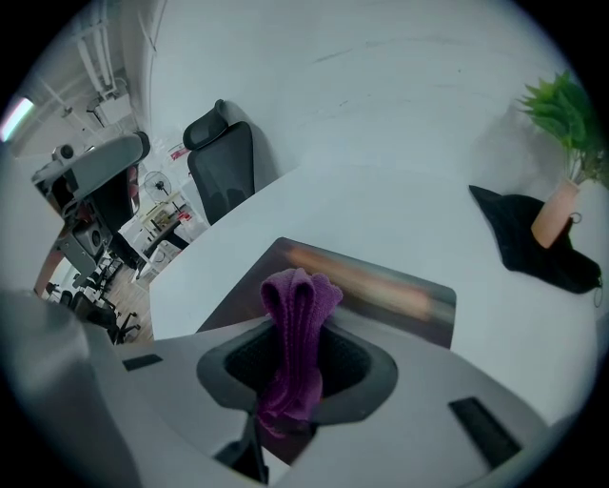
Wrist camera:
Does the point at <391, 307> appear closer to the camera than the point at <264, 248> in this picture?
a: No b: Yes
b

State how much farther from the camera the point at <185, 187> is than the point at <222, 173>.
a: 186 mm b: 344 mm c: 101 mm d: 55 mm
b

Please give distance of the point at <185, 187> from the point at <278, 221>.
a: 1262 mm b: 686 mm c: 202 mm d: 373 mm
a

Range to the point at <391, 314>?
a: 73 mm b: 110 mm
b

What is the true 3D distance from the point at <391, 307> to the point at <264, 248>?
a: 310 mm b: 185 mm
b

Hey, which is nearer the camera, the point at <380, 270> or the point at <278, 221>?
a: the point at <278, 221> b: the point at <380, 270>
b

The point at <222, 173> and the point at <380, 270>: distance?
a: 784 mm b: 393 mm
a

